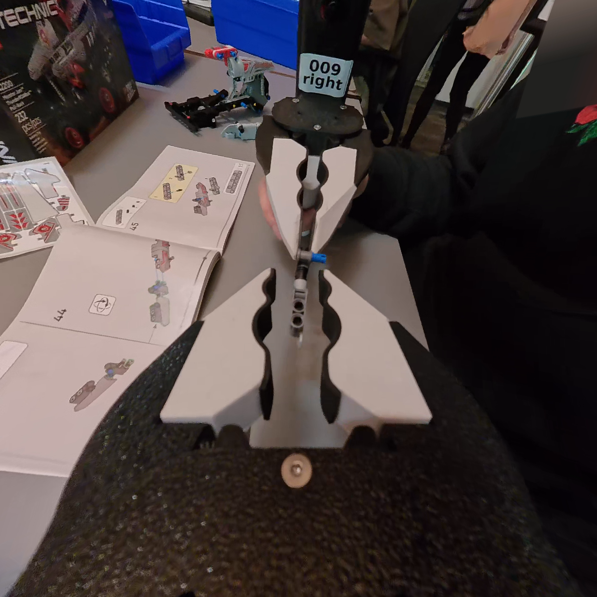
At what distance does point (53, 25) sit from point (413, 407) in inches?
18.70

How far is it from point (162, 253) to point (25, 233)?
0.457ft

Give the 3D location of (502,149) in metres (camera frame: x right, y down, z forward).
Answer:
(0.218, -0.160, 0.268)

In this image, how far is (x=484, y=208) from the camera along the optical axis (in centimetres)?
28.0

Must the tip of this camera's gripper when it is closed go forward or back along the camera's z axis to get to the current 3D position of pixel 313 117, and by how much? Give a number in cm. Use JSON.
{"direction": "forward", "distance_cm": 4.9}

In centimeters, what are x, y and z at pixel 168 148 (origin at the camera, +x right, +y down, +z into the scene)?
(-18.6, -21.5, 36.0)

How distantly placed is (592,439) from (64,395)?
361 millimetres

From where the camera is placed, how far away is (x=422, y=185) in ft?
1.068

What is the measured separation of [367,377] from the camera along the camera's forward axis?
7.4 centimetres

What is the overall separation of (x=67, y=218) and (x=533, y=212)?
17.74 inches

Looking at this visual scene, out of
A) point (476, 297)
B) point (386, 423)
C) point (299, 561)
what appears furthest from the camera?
point (476, 297)

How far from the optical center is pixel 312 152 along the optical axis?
21.1 centimetres

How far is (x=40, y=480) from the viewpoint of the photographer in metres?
0.144

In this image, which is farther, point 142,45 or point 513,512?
point 142,45

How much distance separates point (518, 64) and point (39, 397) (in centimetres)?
125.3

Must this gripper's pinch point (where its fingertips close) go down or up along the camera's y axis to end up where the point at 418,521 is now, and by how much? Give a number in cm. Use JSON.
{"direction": "down", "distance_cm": 5.3}

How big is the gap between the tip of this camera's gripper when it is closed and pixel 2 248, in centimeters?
27.5

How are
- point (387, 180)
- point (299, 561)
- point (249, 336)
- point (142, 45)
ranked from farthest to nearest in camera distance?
point (142, 45) → point (387, 180) → point (249, 336) → point (299, 561)

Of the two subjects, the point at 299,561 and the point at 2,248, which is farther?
the point at 2,248

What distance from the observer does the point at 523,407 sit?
0.210 metres

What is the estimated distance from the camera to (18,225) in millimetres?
241

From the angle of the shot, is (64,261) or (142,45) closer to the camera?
(64,261)

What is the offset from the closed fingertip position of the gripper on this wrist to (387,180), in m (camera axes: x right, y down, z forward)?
(0.110, -0.132, 0.158)

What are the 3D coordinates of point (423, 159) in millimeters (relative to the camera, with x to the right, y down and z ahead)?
(169, -189, 340)

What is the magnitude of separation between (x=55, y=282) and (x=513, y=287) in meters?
0.390

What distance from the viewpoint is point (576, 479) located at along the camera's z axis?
0.191m

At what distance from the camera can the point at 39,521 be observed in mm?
135
